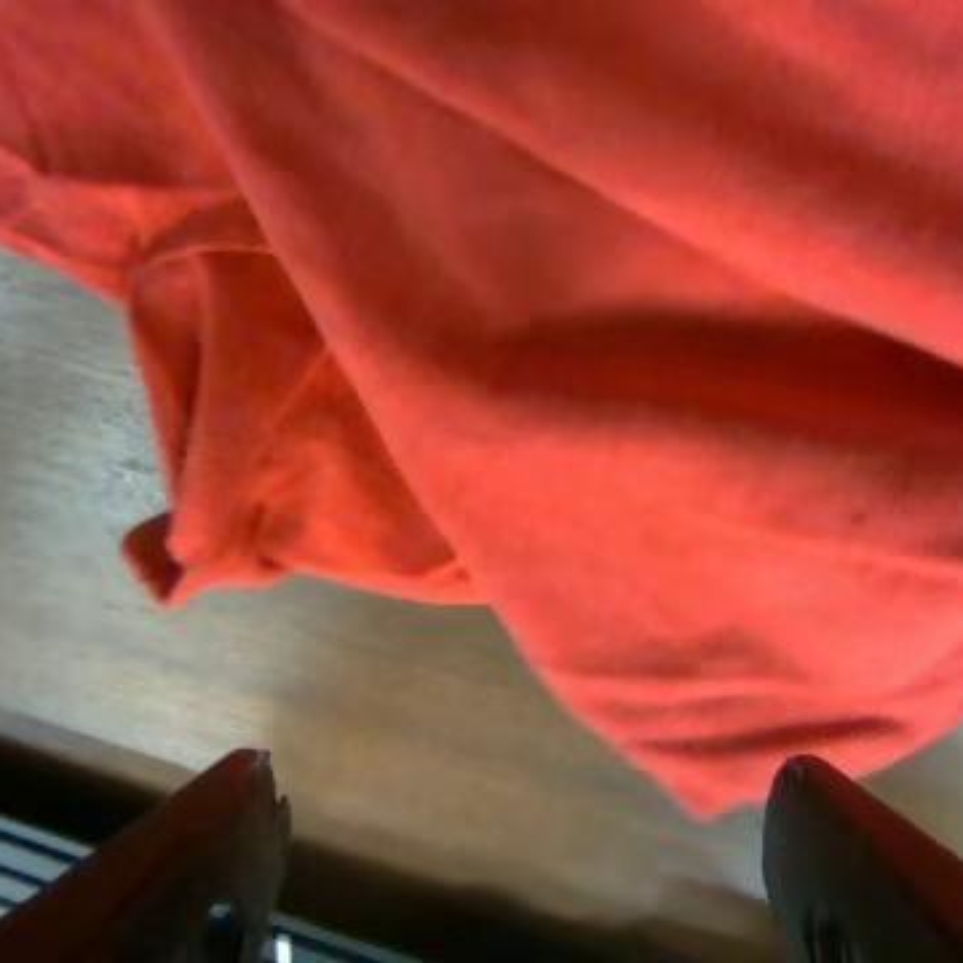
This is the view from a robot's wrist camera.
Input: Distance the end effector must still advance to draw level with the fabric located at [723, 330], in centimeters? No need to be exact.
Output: about 8 centimeters
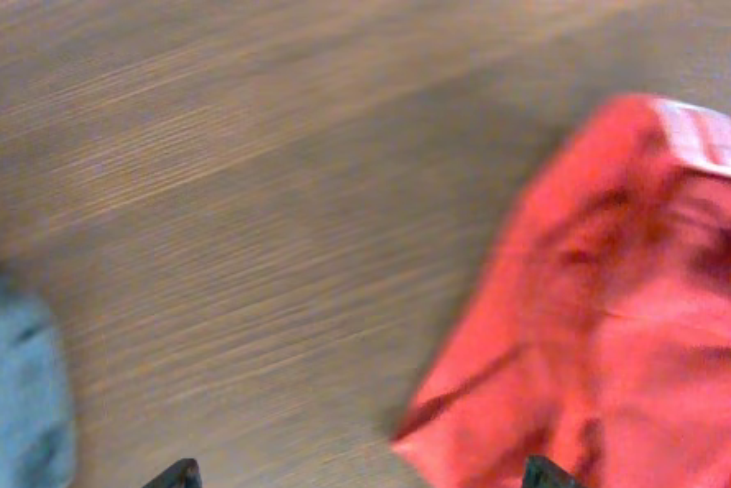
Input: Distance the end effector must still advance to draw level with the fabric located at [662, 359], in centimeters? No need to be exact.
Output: about 12 centimeters
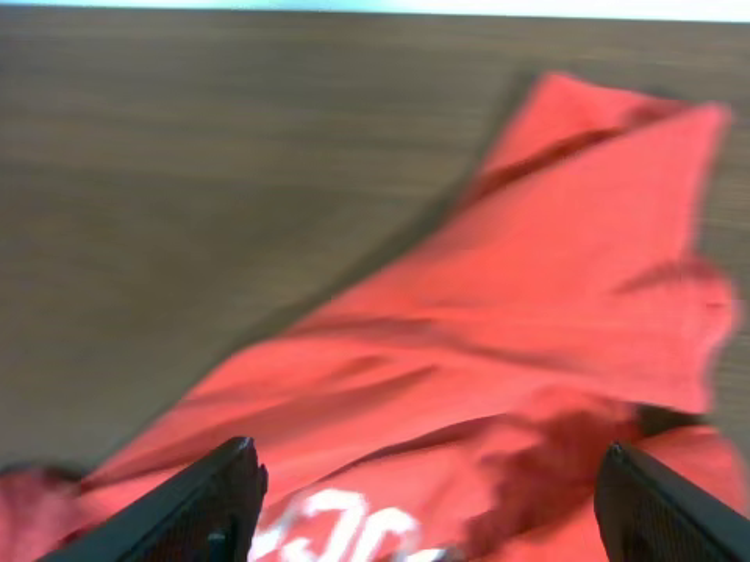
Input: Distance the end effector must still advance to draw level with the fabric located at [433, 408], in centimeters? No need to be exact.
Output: about 15 centimeters
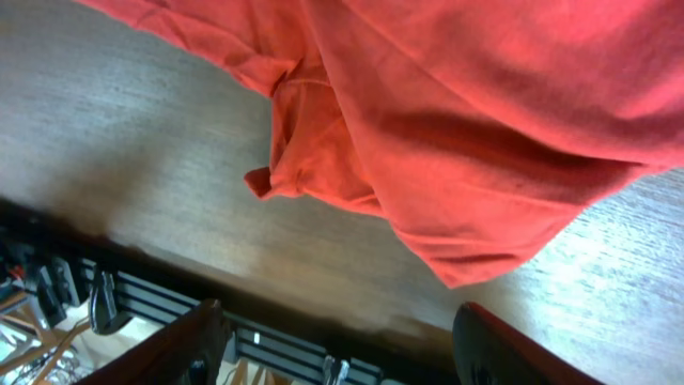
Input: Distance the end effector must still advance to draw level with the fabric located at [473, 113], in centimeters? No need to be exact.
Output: about 10 centimeters
